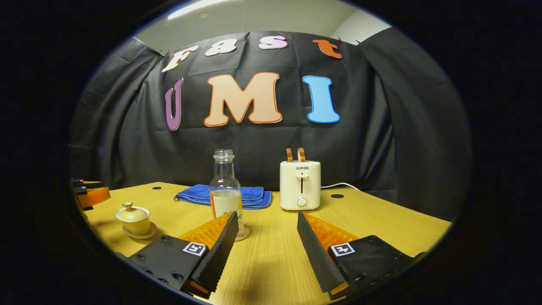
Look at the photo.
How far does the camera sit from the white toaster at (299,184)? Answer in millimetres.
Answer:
Approximately 367 millimetres.
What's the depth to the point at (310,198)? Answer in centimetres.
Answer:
Approximately 36.3 centimetres.
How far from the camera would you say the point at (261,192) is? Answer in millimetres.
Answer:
It's 512 millimetres away.
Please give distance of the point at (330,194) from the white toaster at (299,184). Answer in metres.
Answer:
I'd say 0.241 metres.
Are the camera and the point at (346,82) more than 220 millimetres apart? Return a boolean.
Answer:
True
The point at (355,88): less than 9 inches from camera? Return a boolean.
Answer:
False
